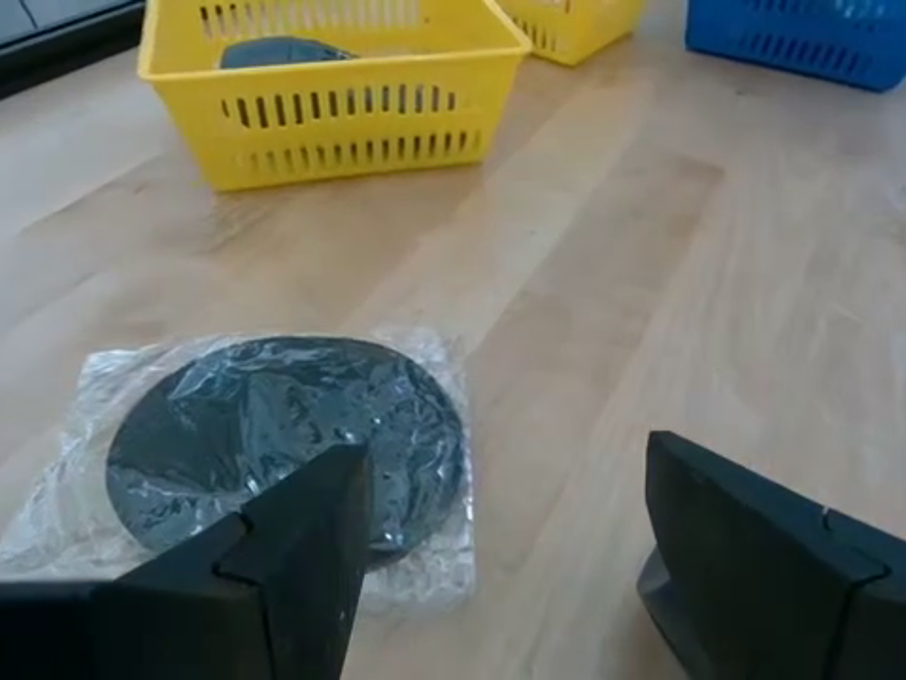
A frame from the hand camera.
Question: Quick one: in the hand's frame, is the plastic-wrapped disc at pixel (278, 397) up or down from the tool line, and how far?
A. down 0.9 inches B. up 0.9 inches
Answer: A. down 0.9 inches

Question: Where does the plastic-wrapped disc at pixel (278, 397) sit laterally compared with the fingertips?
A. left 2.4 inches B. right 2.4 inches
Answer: A. left 2.4 inches

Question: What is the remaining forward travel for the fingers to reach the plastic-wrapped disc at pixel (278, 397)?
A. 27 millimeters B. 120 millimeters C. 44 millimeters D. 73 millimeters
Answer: D. 73 millimeters

